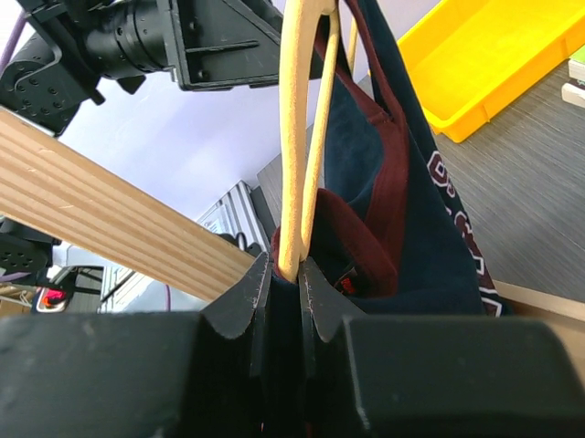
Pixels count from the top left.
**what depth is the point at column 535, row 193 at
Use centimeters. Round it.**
43 cm

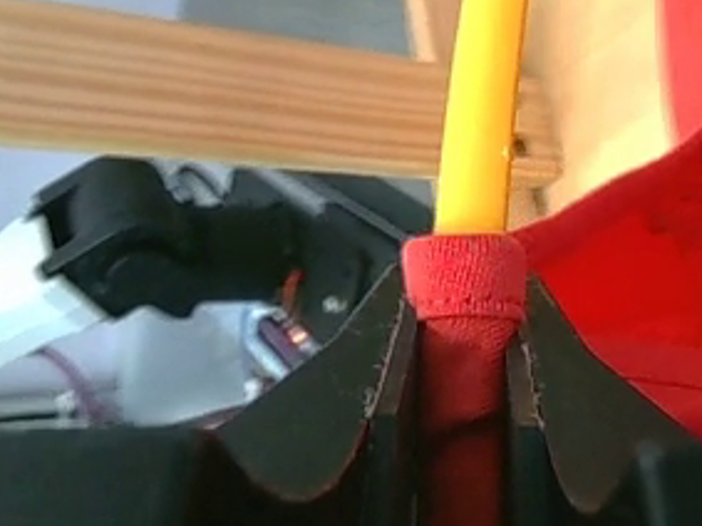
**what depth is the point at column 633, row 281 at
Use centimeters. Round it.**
19 cm

